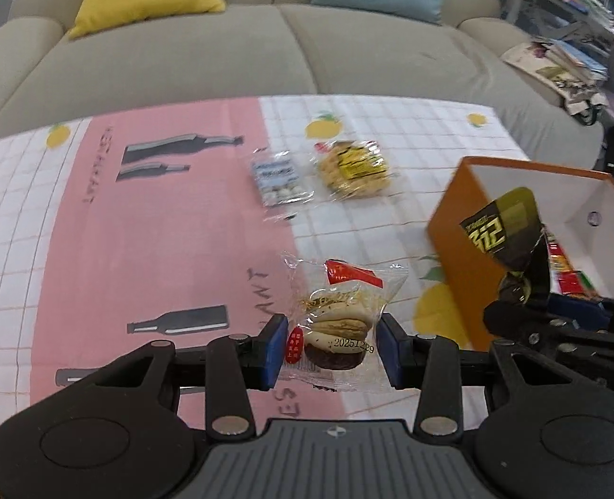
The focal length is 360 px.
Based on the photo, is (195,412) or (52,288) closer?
(195,412)

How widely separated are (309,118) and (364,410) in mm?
435

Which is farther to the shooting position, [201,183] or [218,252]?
[201,183]

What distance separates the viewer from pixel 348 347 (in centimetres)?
14.2

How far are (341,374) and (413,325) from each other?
0.220 meters

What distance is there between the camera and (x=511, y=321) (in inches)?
6.18

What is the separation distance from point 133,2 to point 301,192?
80.3 cm

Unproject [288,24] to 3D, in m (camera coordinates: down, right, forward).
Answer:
(-0.613, -0.063, 0.829)

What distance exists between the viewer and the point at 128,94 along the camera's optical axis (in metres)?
0.541

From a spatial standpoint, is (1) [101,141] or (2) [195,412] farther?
(1) [101,141]

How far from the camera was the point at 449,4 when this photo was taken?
3.541 feet

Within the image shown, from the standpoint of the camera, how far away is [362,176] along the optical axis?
421 mm

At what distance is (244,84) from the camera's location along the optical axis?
59.2 centimetres

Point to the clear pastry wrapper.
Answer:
(341, 325)

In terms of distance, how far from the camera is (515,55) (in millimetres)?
945

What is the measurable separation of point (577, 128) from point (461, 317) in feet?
3.075

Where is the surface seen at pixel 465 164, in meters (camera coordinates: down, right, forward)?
(-0.086, 0.159, 0.325)

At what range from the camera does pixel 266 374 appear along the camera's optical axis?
0.325 ft
